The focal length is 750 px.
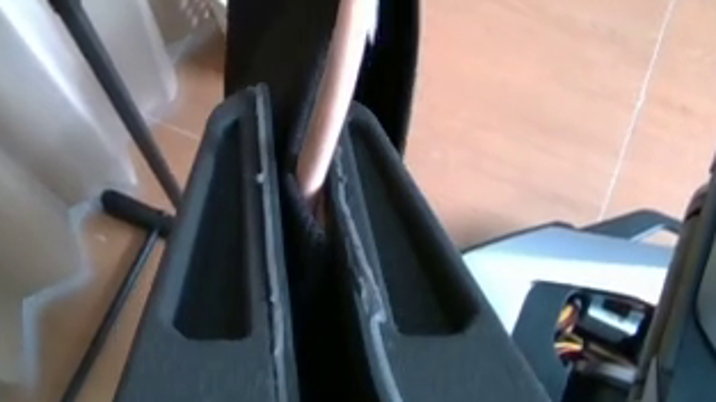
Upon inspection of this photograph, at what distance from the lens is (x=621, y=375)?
1.073 meters

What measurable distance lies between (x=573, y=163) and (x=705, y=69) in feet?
1.048

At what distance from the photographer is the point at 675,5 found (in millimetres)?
1532

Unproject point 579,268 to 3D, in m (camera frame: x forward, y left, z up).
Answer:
(1.068, -0.292, -0.089)

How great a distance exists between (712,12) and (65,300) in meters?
1.343

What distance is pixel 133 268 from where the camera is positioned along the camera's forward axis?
129.4 centimetres

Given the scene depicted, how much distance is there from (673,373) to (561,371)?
2.123 ft

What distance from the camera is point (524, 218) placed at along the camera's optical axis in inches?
54.04

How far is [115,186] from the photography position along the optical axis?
4.322ft

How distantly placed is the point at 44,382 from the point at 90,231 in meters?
0.277

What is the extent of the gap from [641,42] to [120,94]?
109.9cm

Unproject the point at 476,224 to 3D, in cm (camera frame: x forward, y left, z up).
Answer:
(137.0, -20.2, -4.0)

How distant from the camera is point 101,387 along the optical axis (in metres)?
1.216

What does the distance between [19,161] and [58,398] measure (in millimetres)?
451

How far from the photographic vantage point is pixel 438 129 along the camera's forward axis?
144.3 centimetres

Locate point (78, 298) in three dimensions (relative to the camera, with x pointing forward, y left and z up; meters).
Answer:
(1.279, 0.502, -0.176)

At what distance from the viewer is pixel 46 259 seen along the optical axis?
1.136 m

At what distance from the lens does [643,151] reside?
1.419 metres
